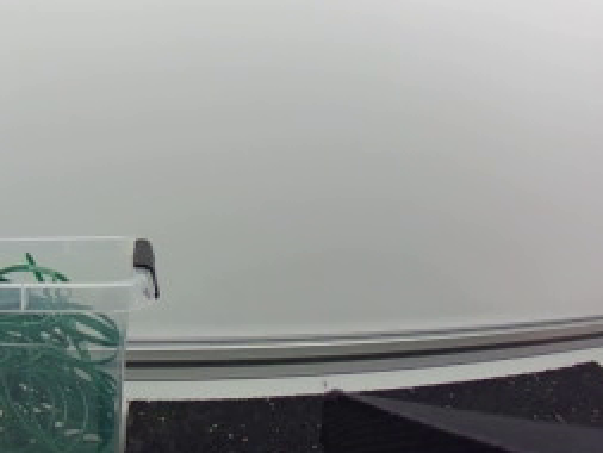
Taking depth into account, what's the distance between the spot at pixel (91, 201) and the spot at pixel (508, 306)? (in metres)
Around 0.594 metres

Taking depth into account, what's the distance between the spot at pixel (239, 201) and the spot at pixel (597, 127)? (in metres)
Around 0.591 metres

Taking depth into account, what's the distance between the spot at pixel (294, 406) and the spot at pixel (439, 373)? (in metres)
Around 0.238 metres

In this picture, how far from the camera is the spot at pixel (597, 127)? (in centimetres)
Around 77.1 centimetres

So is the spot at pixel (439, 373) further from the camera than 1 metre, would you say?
No

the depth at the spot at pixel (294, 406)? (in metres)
Around 0.505 metres

